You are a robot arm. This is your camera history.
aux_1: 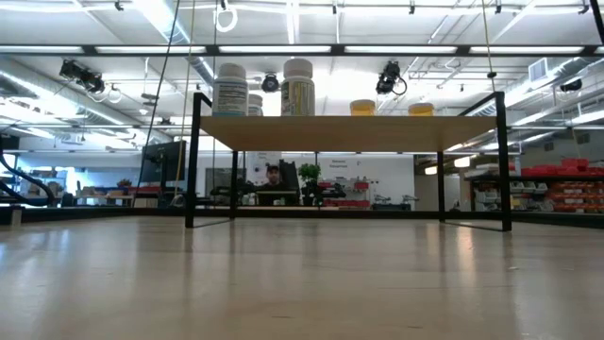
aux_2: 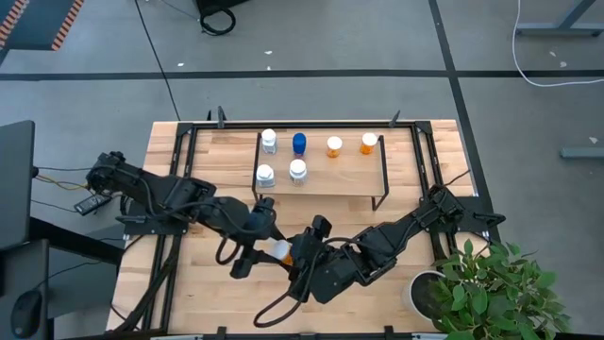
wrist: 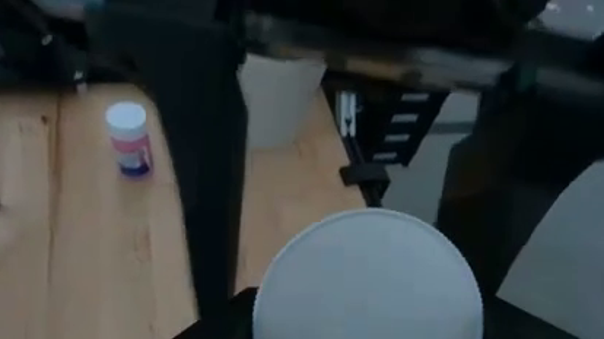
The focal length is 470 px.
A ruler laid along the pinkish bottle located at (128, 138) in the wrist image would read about 8 centimetres.
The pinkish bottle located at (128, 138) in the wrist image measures 4 centimetres across.
